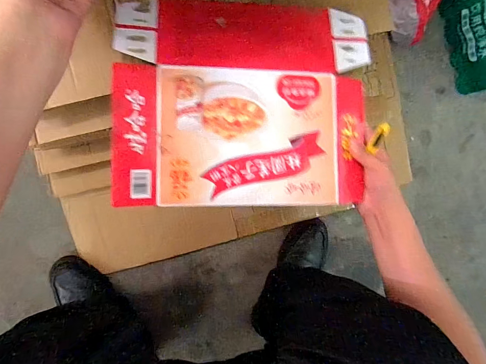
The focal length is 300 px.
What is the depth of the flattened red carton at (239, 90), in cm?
45.8
